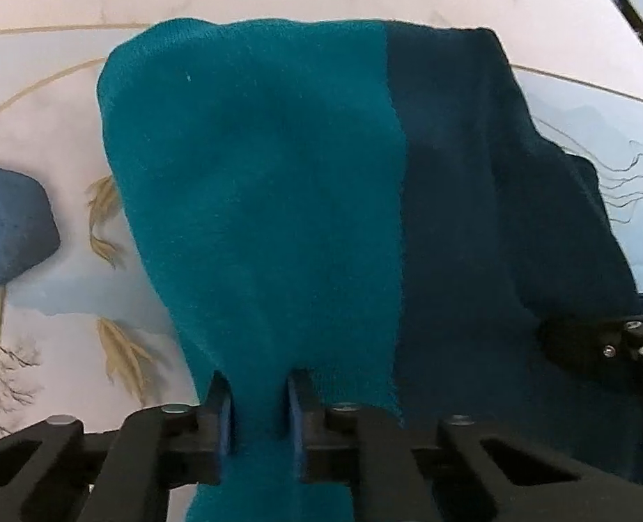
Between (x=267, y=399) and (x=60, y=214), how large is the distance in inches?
4.65

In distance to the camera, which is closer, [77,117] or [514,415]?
[514,415]

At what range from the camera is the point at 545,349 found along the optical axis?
0.575ft

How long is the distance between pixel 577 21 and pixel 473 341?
367mm

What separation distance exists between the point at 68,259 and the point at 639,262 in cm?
31.7

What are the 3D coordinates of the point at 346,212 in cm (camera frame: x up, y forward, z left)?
(1.4, 14.8, -0.7)

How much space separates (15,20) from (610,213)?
0.364 metres

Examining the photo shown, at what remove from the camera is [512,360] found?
0.172m

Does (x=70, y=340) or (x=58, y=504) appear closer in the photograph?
(x=58, y=504)

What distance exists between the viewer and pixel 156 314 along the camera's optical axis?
7.23 inches

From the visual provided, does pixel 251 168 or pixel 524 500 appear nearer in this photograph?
pixel 524 500

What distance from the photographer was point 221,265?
13.5 cm

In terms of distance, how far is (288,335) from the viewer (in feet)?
0.451

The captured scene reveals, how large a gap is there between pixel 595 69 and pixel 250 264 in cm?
36.2

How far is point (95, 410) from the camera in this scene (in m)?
0.163

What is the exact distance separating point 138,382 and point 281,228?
8.0 cm

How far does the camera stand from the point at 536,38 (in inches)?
13.56

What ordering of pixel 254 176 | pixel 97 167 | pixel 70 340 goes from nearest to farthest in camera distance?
pixel 254 176 < pixel 70 340 < pixel 97 167

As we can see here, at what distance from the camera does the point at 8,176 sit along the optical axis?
0.186 m

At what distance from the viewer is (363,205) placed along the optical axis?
14.9 centimetres

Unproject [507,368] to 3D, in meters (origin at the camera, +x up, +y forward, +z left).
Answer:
(-0.037, 0.171, -0.065)

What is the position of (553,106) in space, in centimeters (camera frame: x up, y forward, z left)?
(10.1, 31.2, -15.6)

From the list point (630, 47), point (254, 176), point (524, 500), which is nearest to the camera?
point (524, 500)
